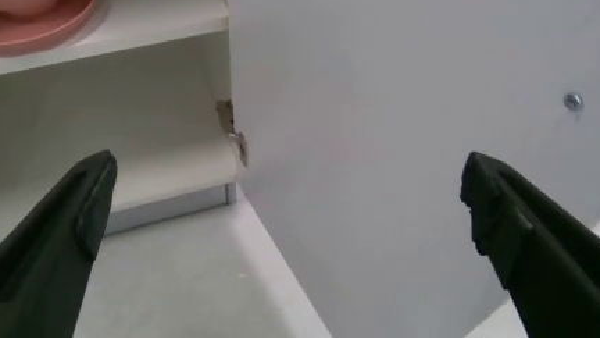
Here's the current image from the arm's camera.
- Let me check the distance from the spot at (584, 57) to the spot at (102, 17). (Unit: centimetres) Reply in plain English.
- From the spot at (584, 57) to the spot at (102, 17) it is 46.0 centimetres.
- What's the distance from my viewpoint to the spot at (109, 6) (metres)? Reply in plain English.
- The camera sees the spot at (109, 6) at a depth of 0.498 metres.
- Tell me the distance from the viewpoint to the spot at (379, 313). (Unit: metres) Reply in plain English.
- The spot at (379, 313) appears at a camera distance of 0.449 metres.
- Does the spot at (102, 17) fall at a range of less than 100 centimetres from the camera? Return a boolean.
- True
